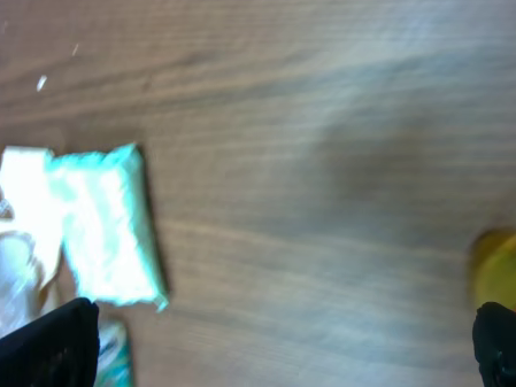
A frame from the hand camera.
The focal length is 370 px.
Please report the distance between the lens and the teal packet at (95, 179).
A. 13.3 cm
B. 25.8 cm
B.
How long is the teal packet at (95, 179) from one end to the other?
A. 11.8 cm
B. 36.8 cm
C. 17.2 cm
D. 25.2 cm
A.
